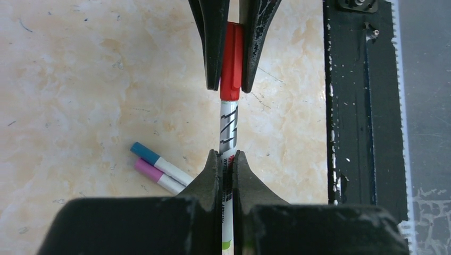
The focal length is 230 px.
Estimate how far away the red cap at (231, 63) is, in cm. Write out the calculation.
Real size ≈ 3.8 cm
Opposite edges: (229, 100), (235, 23)
Size in the image = √((235 − 229)² + (100 − 23)²) = 77 px
Depth = focal length × real size ÷ size in the image = 230 × 3.8 ÷ 77 = 11.4 cm
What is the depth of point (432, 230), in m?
0.326
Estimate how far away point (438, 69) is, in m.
0.365
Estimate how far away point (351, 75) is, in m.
0.329
